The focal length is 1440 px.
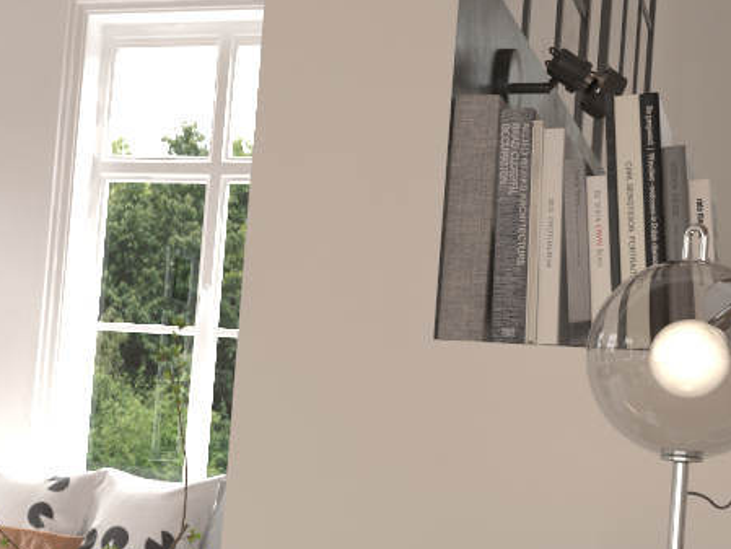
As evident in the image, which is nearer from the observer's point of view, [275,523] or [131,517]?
[275,523]

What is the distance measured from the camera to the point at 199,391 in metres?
5.43

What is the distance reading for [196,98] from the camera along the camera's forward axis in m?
5.62

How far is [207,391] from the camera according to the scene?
5433mm

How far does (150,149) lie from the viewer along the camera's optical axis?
18.5 ft

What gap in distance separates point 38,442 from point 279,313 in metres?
3.97

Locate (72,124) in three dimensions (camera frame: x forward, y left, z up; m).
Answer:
(5.55, 1.13, 0.58)

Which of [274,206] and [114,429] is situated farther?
[114,429]

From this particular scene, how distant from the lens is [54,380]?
5.44 meters

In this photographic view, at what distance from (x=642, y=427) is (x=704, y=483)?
0.26 meters

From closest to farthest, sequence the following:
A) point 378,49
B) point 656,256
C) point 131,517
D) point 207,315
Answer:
point 656,256
point 378,49
point 131,517
point 207,315

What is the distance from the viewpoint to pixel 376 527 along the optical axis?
158 cm

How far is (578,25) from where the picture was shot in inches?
127

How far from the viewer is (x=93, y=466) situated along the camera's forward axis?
218 inches

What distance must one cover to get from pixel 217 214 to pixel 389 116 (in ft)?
12.8

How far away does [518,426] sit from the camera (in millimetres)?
1556

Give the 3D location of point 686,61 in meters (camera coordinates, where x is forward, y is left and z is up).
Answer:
(4.93, -1.05, 0.70)

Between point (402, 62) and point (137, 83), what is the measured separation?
420 centimetres

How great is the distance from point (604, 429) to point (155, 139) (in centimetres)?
431

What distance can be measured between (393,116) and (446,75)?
7 centimetres

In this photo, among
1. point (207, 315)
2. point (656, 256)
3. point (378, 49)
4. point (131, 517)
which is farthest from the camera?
point (207, 315)

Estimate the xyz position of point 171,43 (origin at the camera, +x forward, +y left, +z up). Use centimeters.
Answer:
(566, 76, 90)

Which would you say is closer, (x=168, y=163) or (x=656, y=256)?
(x=656, y=256)
